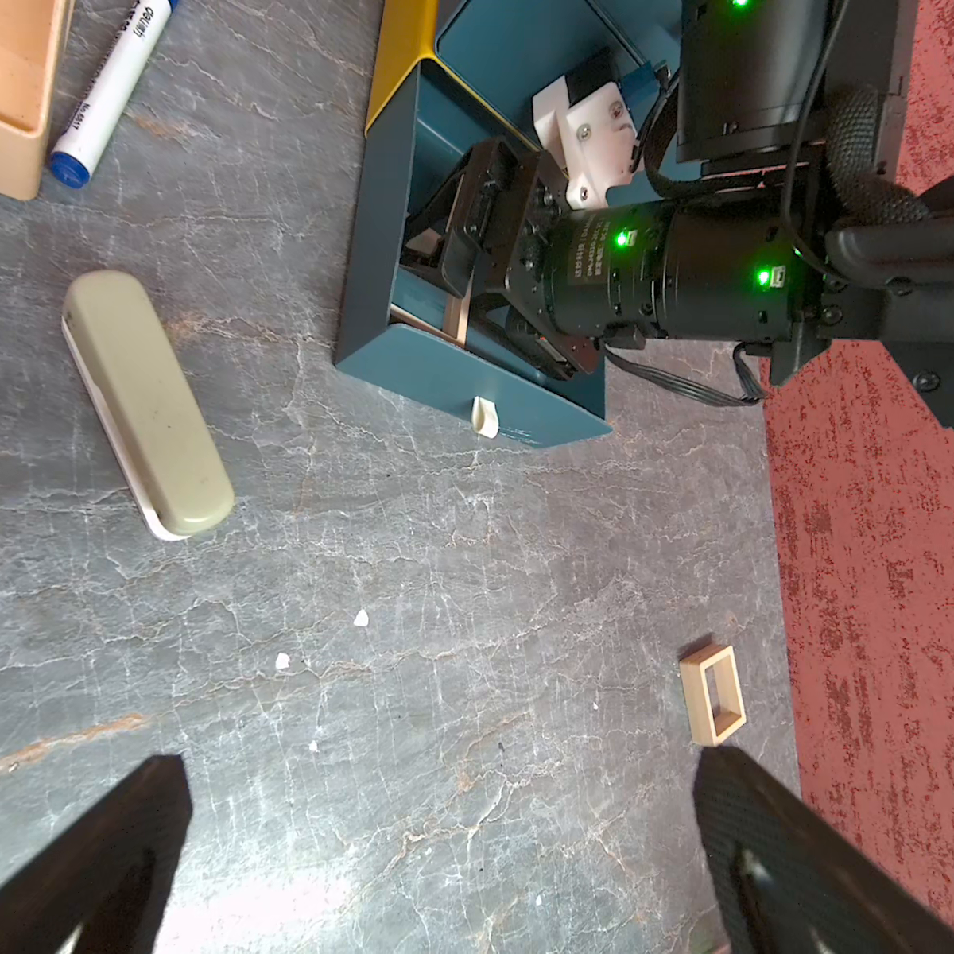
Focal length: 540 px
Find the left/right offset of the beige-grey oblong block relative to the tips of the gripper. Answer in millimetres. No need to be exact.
left by 116
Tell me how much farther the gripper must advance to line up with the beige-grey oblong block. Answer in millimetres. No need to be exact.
138
